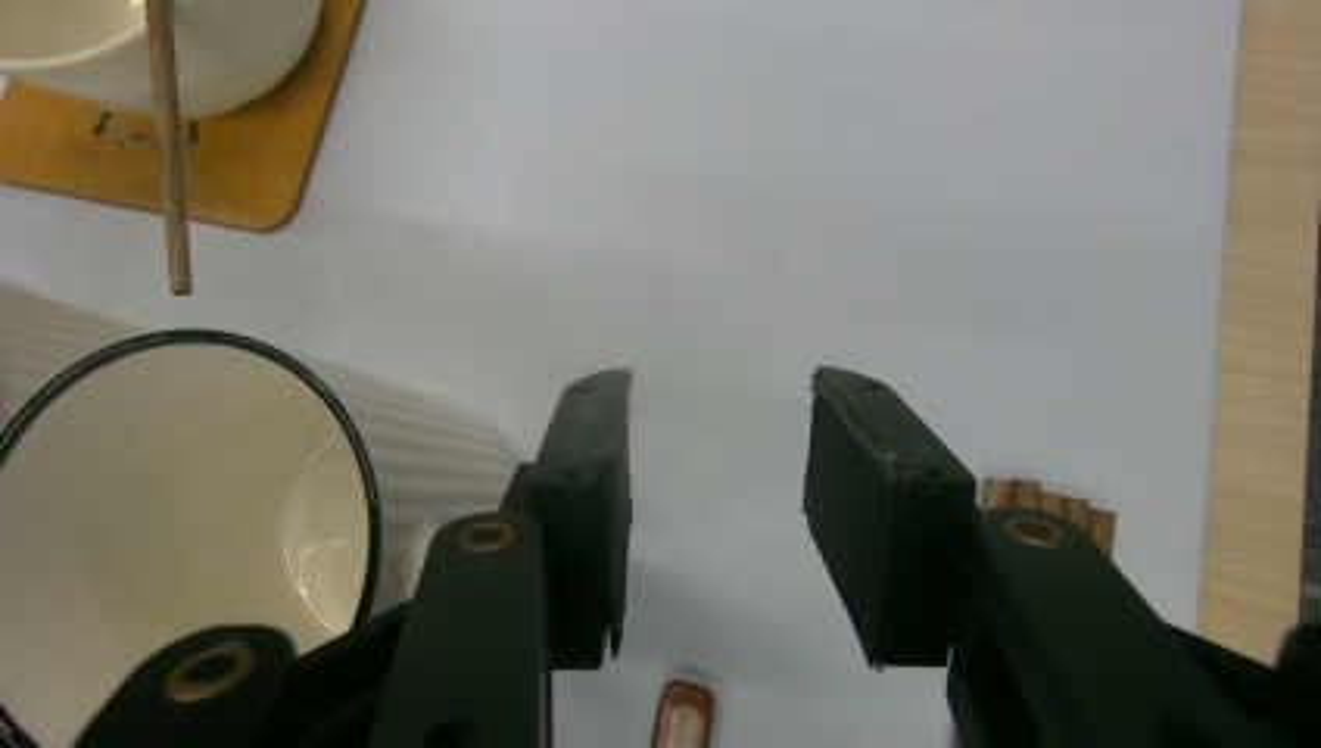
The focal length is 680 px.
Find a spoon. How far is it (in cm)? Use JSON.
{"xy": [686, 718], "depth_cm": 19.4}
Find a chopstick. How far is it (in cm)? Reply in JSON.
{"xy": [166, 148], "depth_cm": 17.0}
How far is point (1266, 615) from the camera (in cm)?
20.2
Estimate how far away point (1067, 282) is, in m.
0.206
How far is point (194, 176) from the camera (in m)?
0.250
